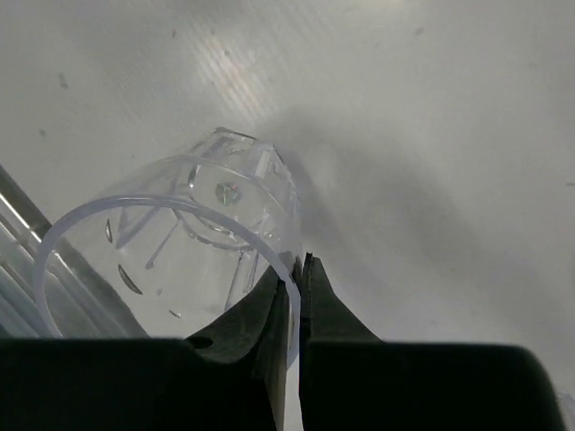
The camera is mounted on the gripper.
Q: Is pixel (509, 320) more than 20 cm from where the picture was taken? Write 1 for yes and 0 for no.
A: 1
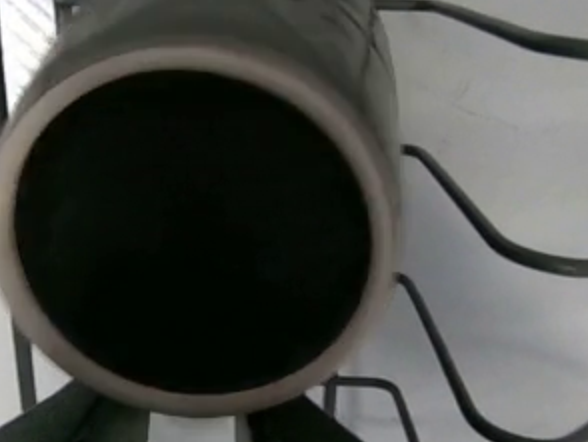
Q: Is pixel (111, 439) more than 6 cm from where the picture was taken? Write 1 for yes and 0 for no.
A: 1
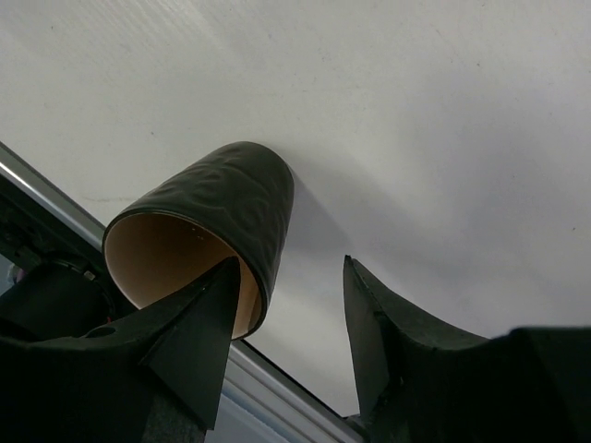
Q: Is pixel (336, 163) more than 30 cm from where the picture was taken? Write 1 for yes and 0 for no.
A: 0
